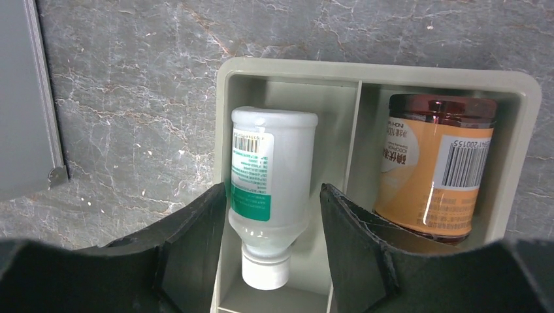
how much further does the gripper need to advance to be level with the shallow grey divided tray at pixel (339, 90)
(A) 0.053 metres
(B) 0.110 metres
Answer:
A
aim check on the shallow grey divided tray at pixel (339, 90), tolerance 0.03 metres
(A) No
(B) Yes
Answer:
A
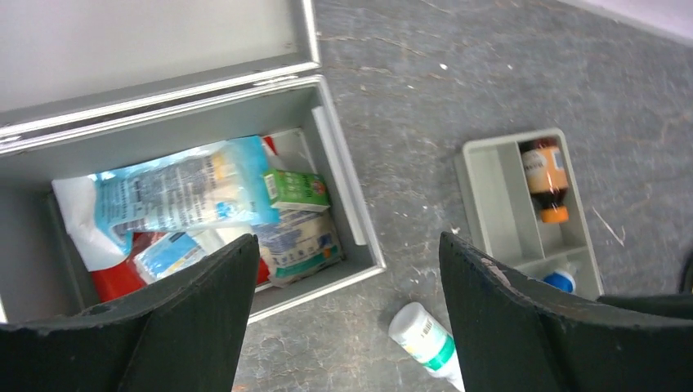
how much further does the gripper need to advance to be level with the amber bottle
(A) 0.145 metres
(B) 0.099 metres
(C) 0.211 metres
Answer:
C
